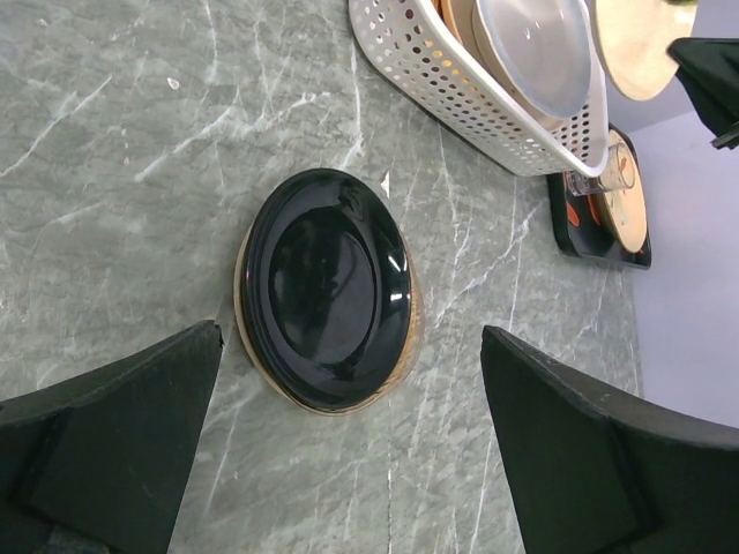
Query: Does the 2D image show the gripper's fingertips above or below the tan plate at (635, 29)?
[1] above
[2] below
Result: 2
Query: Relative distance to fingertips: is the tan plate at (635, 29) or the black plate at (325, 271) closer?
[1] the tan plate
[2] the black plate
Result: 2
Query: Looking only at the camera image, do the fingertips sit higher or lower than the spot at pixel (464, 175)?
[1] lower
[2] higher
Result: 1
